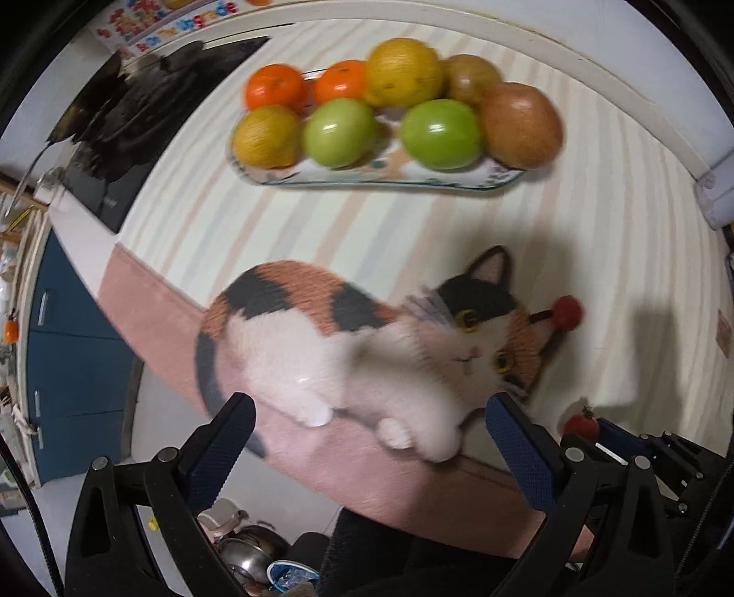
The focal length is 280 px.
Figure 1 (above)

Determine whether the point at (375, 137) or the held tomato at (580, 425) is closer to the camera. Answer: The held tomato at (580, 425)
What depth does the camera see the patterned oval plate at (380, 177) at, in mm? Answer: 191 mm
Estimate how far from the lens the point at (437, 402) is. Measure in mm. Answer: 184 mm
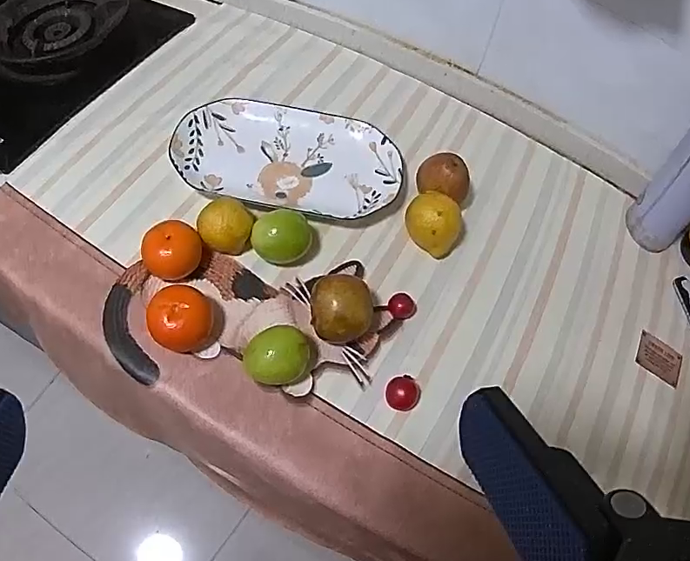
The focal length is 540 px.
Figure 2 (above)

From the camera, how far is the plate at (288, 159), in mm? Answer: 624 mm
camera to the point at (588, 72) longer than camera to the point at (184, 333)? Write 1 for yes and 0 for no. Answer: 1
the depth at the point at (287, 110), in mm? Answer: 638 mm
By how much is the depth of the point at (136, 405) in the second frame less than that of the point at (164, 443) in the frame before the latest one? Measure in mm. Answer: 479 mm
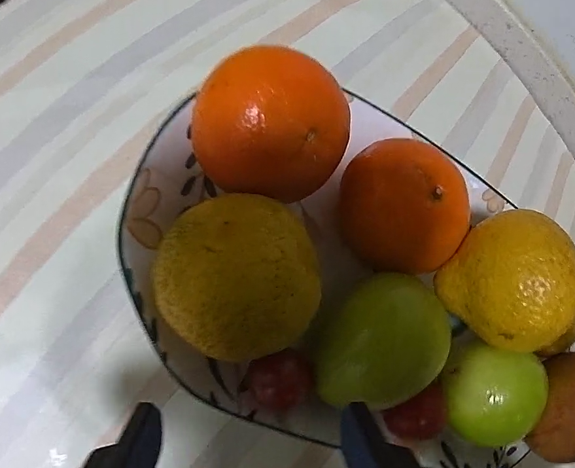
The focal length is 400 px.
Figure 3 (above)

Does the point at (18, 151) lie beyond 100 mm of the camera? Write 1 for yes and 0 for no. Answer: 1
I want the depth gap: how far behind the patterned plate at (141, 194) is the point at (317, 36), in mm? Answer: 85 mm
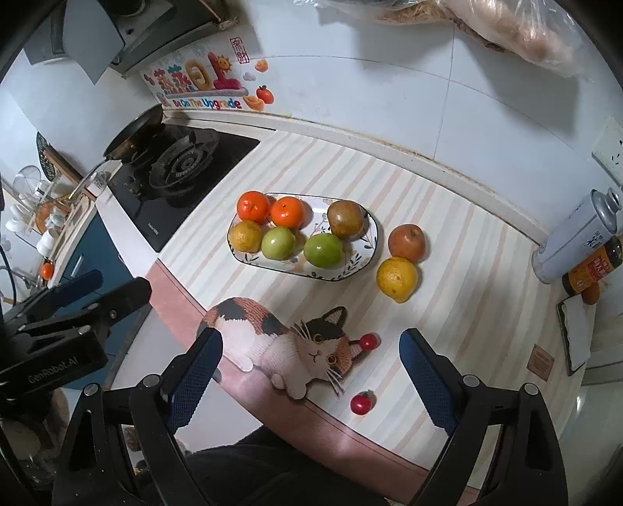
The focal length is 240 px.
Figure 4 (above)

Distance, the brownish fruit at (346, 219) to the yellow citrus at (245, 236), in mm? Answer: 169 mm
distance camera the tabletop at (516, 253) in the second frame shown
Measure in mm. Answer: 617 mm
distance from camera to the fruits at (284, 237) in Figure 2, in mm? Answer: 529 mm
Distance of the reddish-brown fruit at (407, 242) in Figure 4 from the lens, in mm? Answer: 338 mm
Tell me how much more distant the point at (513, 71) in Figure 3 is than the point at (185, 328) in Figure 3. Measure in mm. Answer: 185 mm
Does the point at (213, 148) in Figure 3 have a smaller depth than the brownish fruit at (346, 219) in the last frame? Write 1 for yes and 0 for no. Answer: 1
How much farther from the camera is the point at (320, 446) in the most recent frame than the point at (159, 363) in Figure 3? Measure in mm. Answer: 132 mm
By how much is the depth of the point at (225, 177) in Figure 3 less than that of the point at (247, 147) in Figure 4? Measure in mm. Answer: 445 mm
